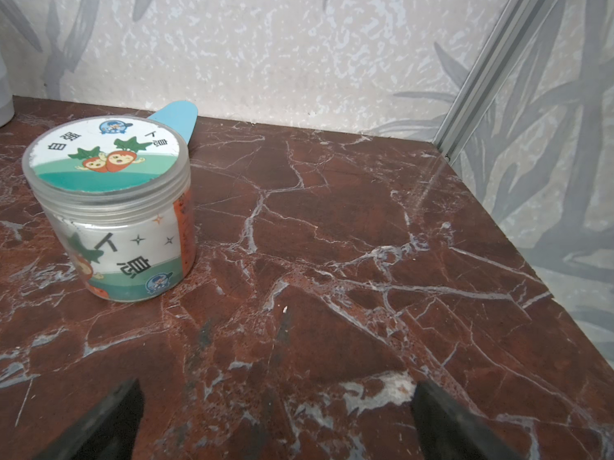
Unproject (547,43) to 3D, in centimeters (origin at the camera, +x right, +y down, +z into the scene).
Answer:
(28.1, -20.7, 37.0)

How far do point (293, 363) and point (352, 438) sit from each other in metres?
0.049

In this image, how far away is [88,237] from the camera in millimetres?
135

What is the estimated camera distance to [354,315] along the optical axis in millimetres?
213

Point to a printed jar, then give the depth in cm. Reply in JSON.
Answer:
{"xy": [112, 208], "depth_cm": 12.6}

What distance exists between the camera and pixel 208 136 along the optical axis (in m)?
0.340

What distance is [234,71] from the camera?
1.265ft

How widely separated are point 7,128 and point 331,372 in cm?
41.0

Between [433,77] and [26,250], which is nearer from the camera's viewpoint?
[26,250]

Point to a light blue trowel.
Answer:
(175, 119)

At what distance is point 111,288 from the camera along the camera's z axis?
16.3 cm

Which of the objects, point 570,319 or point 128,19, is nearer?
point 570,319

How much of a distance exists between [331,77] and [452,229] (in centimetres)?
25.9

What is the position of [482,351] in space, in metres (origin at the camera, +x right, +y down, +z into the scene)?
(0.126, 0.084, 0.218)

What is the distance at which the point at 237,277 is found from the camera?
0.691 ft

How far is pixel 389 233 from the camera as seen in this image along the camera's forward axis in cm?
28.7

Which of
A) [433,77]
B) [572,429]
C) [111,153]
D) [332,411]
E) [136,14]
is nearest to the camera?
[111,153]

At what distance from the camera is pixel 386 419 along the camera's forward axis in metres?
0.170

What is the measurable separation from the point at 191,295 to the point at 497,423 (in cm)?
21.2
